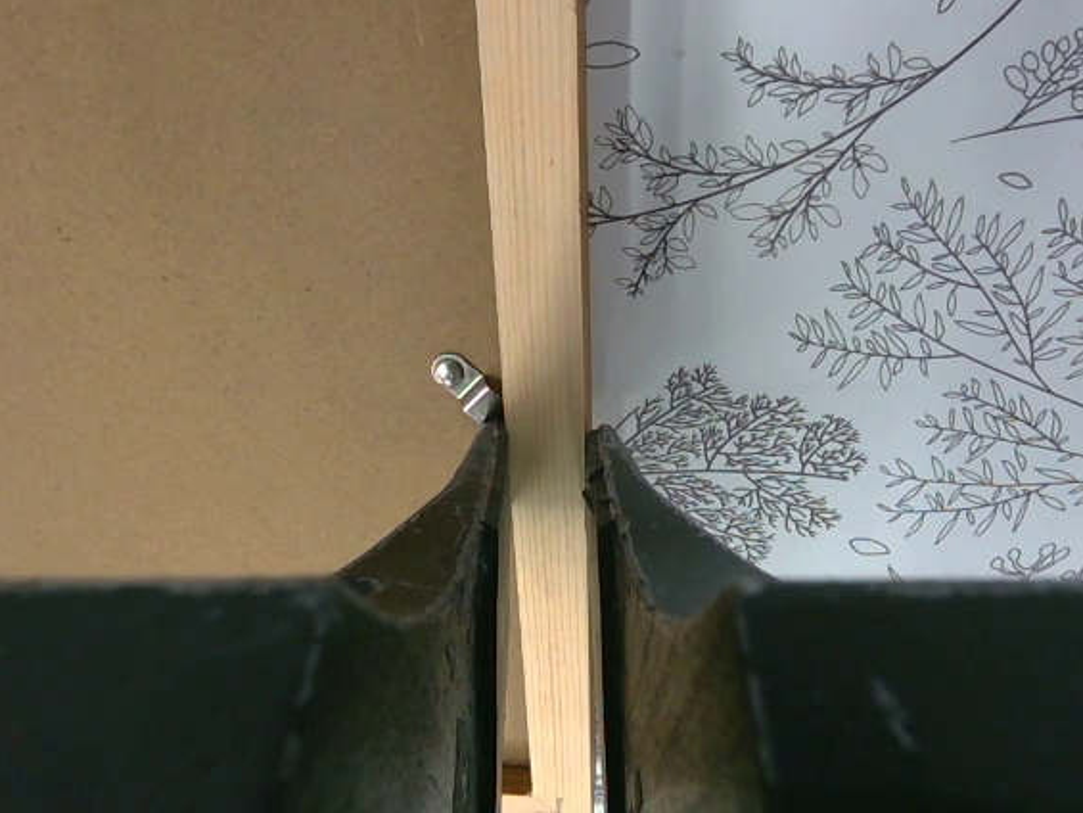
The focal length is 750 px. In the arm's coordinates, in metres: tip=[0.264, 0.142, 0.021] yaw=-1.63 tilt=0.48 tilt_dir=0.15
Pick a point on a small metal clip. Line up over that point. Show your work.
Small metal clip: pixel (455, 371)
Where the gripper would land: (549, 444)
Offset right in the image ≈ -0.020 m
Offset up in the image ≈ 0.013 m
Image right, in the arm's axes = (cos(yaw), sin(yaw)) = (cos(-1.63), sin(-1.63)) = (-0.059, -0.998)
Image up, in the arm's axes = (-sin(yaw), cos(yaw)) = (0.998, -0.059)
Move = offset right × image right + offset up × image up = -0.020 × (-0.059, -0.998) + 0.013 × (0.998, -0.059) = (0.014, 0.019) m
Target = tip + move = (0.264, 0.142) + (0.014, 0.019) = (0.278, 0.161) m
Distance to move = √(0.014² + 0.019²) = 0.024 m
Lined up already (within 0.02 m)? 0.024 ≥ 0.02, so no
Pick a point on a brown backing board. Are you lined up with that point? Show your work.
Brown backing board: pixel (221, 232)
Where the gripper would land: (549, 444)
Offset right in the image ≈ -0.064 m
Offset up in the image ≈ 0.041 m
Image right, in the arm's axes = (cos(yaw), sin(yaw)) = (cos(-1.63), sin(-1.63)) = (-0.059, -0.998)
Image up, in the arm's axes = (-sin(yaw), cos(yaw)) = (0.998, -0.059)
Move = offset right × image right + offset up × image up = -0.064 × (-0.059, -0.998) + 0.041 × (0.998, -0.059) = (0.045, 0.061) m
Target = tip + move = (0.264, 0.142) + (0.045, 0.061) = (0.309, 0.203) m
Distance to move = √(0.045² + 0.061²) = 0.076 m
Lined up (within 0.02 m)? 0.076 ≥ 0.02, so no
